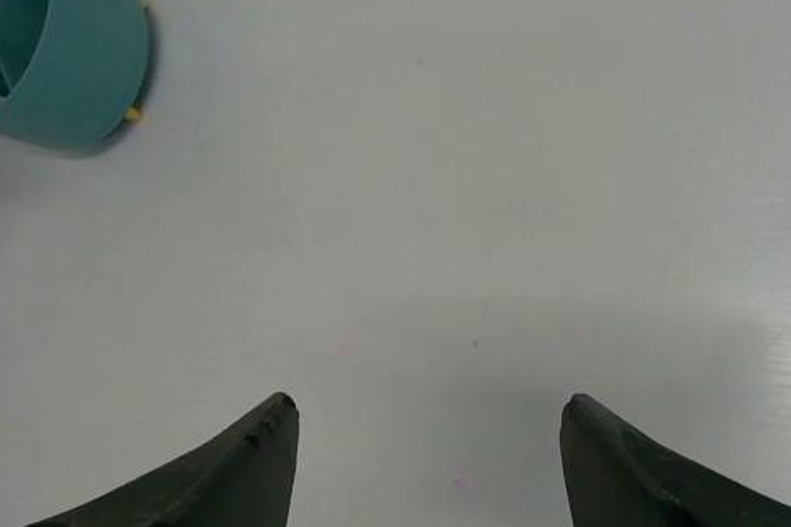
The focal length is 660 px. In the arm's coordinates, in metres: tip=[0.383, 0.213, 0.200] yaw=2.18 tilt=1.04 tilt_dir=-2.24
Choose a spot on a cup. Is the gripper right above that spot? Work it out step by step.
Cup: pixel (63, 54)
Spot straight below the gripper: (609, 398)
Gap right in the picture ≈ -0.320 m
Gap up in the picture ≈ 0.223 m
Picture right, in the arm's axes = (cos(yaw), sin(yaw)) = (cos(2.18), sin(2.18)) = (-0.572, 0.820)
Picture up, in the arm's axes = (-sin(yaw), cos(yaw)) = (-0.820, -0.572)
Move = gap right × picture right + gap up × picture up = -0.320 × (-0.572, 0.820) + 0.223 × (-0.820, -0.572) = (0.000, -0.390) m
New position = tip + move = (0.383, 0.213) + (0.000, -0.390) = (0.383, -0.177) m
Length of the move = √(0.000² + (-0.390)²) = 0.390 m
Lined up (within 0.02 m)? 0.390 ≥ 0.02, so no
